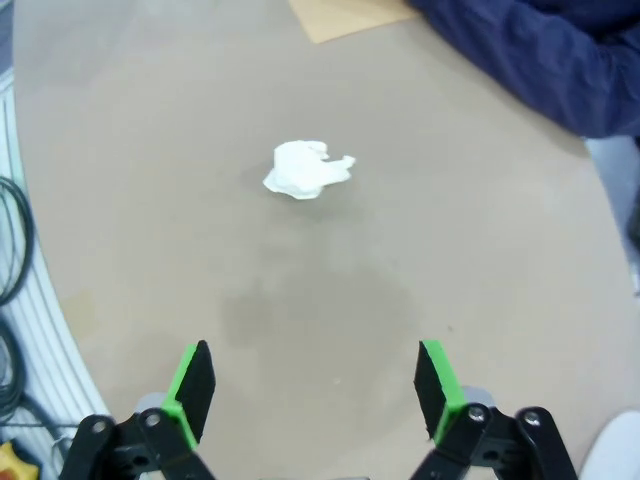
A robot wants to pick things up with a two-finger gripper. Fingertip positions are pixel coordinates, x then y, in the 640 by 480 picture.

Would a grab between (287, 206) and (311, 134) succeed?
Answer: Yes

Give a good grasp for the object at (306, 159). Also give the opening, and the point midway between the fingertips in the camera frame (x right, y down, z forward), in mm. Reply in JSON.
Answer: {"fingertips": [[294, 210], [317, 135]], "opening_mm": 70, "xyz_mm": [-11, -67, 307]}

